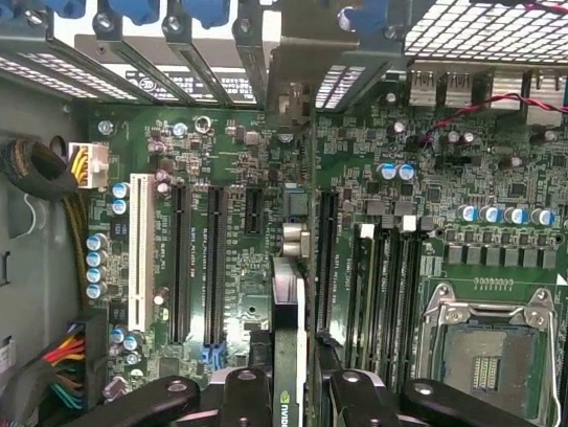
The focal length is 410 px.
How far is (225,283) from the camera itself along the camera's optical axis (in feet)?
0.765

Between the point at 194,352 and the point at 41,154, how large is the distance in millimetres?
133

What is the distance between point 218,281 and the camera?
9.14 inches

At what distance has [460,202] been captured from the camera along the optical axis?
9.04 inches

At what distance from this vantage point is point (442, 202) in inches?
9.03

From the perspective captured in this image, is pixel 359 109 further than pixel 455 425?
Yes

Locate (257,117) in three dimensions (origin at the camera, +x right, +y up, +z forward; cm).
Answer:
(-1.4, 5.3, 22.6)

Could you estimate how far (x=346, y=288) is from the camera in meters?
0.233

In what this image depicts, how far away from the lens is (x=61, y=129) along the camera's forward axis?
0.695ft

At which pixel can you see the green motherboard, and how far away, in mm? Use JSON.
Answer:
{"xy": [430, 159], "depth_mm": 227}

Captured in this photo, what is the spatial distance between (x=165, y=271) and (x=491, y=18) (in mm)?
192

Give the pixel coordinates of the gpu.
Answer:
(290,379)

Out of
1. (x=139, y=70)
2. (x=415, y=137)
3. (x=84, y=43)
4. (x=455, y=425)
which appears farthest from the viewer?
(x=415, y=137)

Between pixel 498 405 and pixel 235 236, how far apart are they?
179mm

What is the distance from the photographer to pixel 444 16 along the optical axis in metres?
0.139

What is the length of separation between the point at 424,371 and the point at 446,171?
0.114m

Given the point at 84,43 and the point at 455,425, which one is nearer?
the point at 455,425

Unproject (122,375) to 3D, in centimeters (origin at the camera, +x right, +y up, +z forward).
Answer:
(-9.4, -9.5, 23.7)

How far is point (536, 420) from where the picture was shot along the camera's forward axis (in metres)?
0.238
